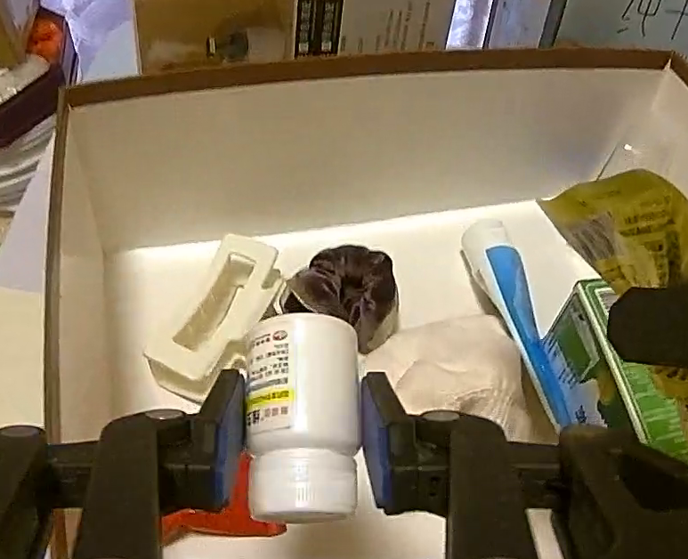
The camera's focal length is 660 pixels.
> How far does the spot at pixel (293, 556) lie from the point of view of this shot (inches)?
About 10.6in
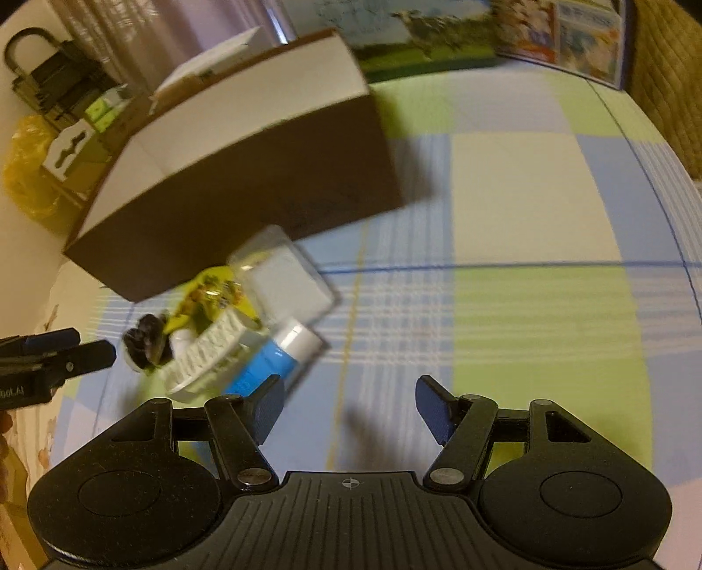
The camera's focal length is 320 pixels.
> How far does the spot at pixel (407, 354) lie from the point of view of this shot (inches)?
About 8.7in
